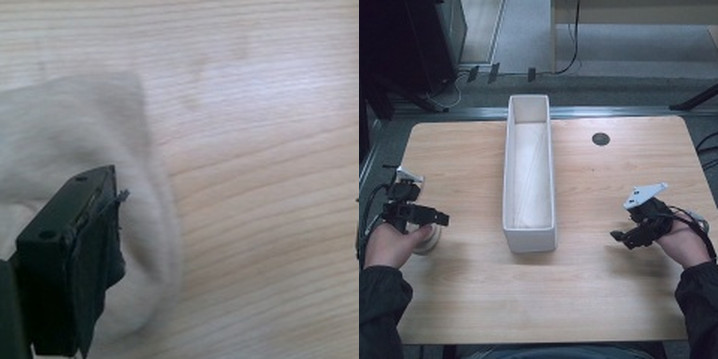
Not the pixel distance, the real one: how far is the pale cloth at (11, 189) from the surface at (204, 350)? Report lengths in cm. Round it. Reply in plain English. Looks like 10 cm.
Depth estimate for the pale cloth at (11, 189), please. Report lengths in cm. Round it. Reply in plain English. Somewhere near 15 cm.
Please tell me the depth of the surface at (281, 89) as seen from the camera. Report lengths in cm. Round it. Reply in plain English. The depth is 17 cm.
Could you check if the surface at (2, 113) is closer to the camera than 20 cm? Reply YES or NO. YES
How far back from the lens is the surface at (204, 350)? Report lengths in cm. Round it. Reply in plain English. The surface at (204, 350) sits about 16 cm away.
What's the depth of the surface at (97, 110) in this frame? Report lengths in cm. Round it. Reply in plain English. 16 cm, roughly.
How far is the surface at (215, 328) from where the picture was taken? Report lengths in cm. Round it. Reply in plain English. About 16 cm from the camera.
